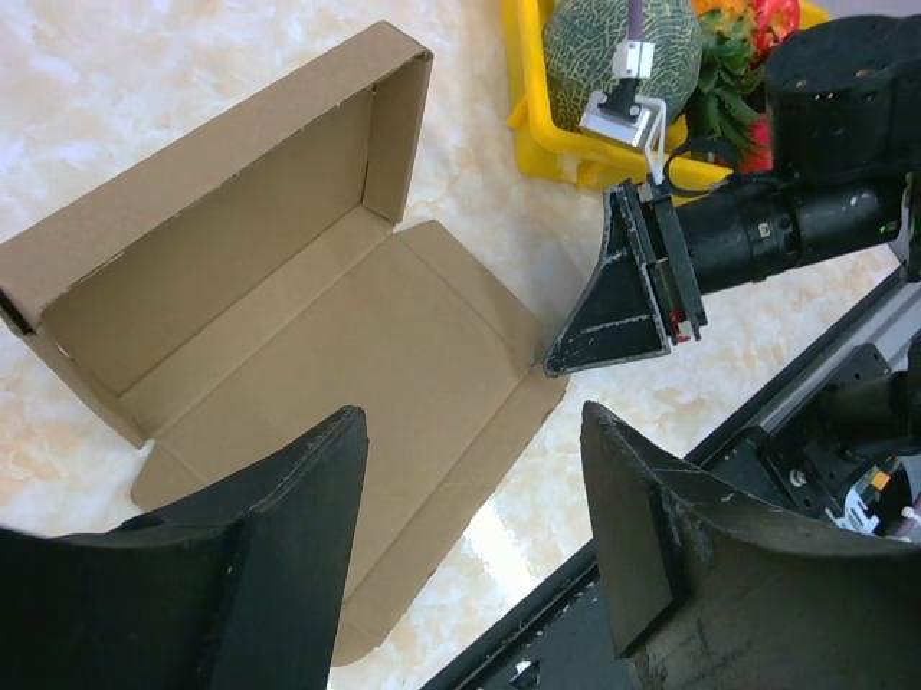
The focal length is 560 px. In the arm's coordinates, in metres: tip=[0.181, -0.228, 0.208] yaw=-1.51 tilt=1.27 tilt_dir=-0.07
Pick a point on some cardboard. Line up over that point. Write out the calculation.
Cardboard: at (232, 293)
Spot straight below the gripper: (343, 495)
Error right in the image ≈ -0.074 m
Error up in the image ≈ 0.107 m
Image right, in the arm's axes = (cos(yaw), sin(yaw)) = (cos(-1.51), sin(-1.51)) = (0.061, -0.998)
Image up, in the arm's axes = (-sin(yaw), cos(yaw)) = (0.998, 0.061)
Move = error right × image right + error up × image up = -0.074 × (0.061, -0.998) + 0.107 × (0.998, 0.061) = (0.102, 0.080) m
Goal = tip + move = (0.181, -0.228) + (0.102, 0.080) = (0.283, -0.148) m
Length of the move = √(0.102² + 0.080²) = 0.130 m
Lined up to begin with (within 0.02 m)? 0.130 ≥ 0.02, so no
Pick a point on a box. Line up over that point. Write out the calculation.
Box: at (554, 154)
Spot straight below the gripper: (343, 495)
Error right in the image ≈ 0.126 m
Error up in the image ≈ 0.244 m
Image right, in the arm's axes = (cos(yaw), sin(yaw)) = (cos(-1.51), sin(-1.51)) = (0.061, -0.998)
Image up, in the arm's axes = (-sin(yaw), cos(yaw)) = (0.998, 0.061)
Move = error right × image right + error up × image up = 0.126 × (0.061, -0.998) + 0.244 × (0.998, 0.061) = (0.251, -0.111) m
Goal = tip + move = (0.181, -0.228) + (0.251, -0.111) = (0.432, -0.339) m
Length of the move = √(0.251² + (-0.111)²) = 0.274 m
Lined up to begin with (within 0.02 m)? 0.274 ≥ 0.02, so no
